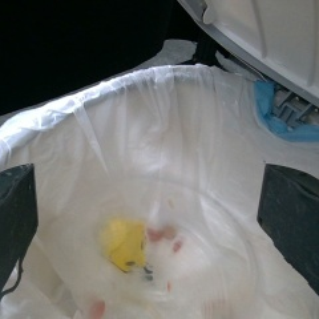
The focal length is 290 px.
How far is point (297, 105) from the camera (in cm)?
17.8
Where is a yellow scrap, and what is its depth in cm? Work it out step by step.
Position in the image: (124, 242)
Opposite edges: (123, 218), (123, 270)
Apparent span = 270 - 218 = 52 px
Actual span: about 4.2 cm
Distance from the camera = focal length * actual span / apparent span = 290 * 4.2 / 52 = 23.4 cm
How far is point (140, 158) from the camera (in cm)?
27.4
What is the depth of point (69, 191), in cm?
24.7
